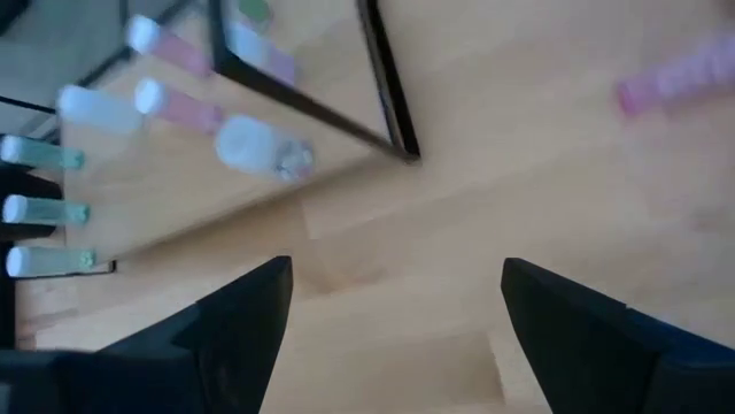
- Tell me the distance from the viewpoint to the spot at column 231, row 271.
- About 36.4 cm
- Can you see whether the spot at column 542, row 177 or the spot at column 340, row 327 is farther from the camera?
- The spot at column 340, row 327
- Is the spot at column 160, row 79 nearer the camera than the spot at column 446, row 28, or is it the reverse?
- The spot at column 446, row 28
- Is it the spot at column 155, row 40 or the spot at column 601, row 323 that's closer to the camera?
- The spot at column 601, row 323
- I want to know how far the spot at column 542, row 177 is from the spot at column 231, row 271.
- About 28.8 cm
